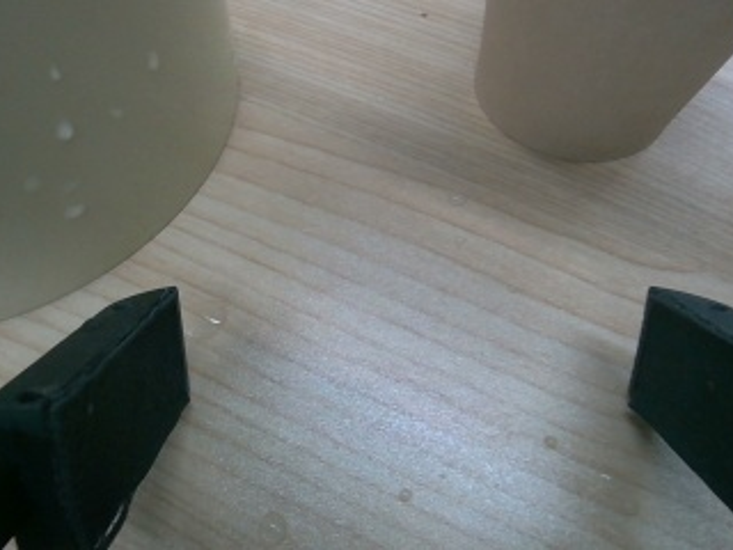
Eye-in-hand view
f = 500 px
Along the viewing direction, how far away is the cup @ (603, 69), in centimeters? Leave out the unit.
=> 10.2
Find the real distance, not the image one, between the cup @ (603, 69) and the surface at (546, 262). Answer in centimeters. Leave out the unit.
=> 4.2
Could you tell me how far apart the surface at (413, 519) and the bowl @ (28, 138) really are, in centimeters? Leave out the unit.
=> 9.2
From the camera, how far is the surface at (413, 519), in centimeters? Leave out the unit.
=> 9.1
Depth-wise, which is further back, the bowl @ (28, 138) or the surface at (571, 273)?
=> surface at (571, 273)
